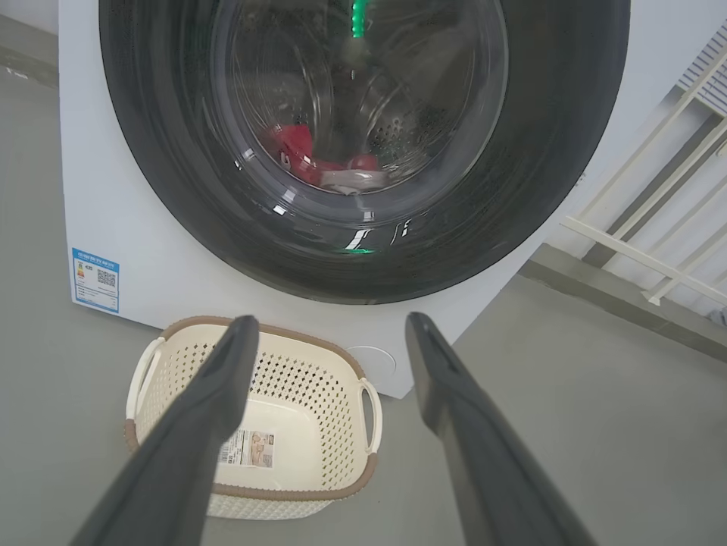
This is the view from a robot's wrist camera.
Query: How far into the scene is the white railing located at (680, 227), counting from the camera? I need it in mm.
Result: 1384 mm
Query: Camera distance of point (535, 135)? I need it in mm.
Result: 365 mm
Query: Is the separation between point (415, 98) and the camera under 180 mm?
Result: No
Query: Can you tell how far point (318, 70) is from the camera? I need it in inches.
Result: 16.7 in
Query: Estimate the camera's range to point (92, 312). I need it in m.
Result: 0.563 m
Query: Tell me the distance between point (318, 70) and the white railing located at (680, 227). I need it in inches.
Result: 59.8 in
